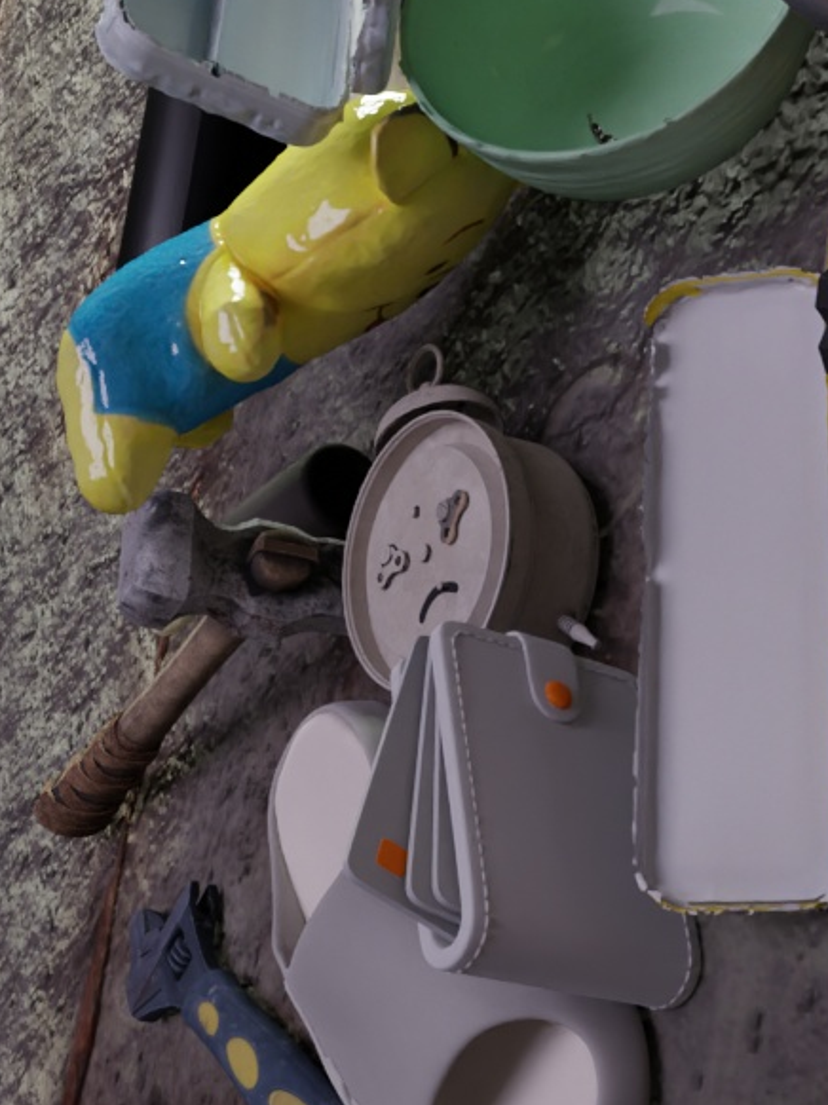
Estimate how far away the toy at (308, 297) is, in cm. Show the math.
Edge pixels: (78, 485), (502, 172)
Real size: about 21.1 cm
Size in the image = sqrt((502 - 78)^2 + (485 - 172)^2) = 527 px
Focal length: about 1740 px
Distance from the camera = focal length * real size / size in the image = 1740 * 21.1 / 527 = 69.7 cm
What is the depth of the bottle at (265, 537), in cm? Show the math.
Edge pixels: (125, 537), (347, 537)
Real size: about 10.6 cm
Size in the image = 347 - 125 = 222 px
Distance from the camera = focal length * real size / size in the image = 1740 * 10.6 / 222 = 83.1 cm
